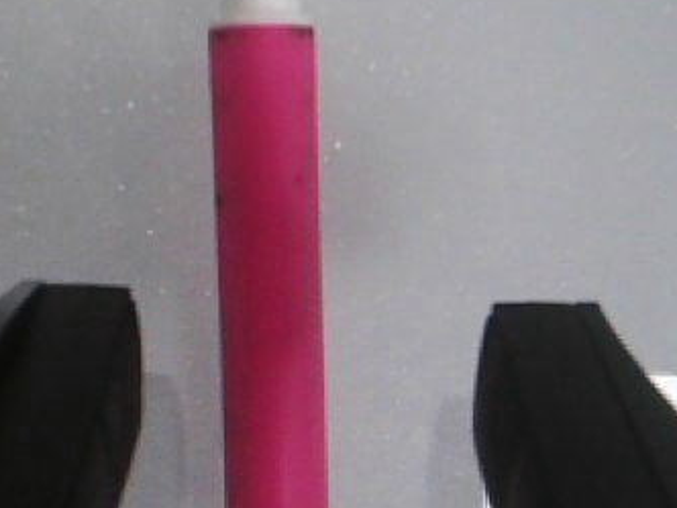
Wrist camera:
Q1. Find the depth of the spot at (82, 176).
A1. 6.0 in

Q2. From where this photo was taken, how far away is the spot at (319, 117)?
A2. 6.2 in

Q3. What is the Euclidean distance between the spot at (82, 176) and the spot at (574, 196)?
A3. 3.1 in

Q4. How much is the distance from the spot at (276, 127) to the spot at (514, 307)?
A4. 1.8 in

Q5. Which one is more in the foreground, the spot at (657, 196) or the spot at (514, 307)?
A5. the spot at (514, 307)

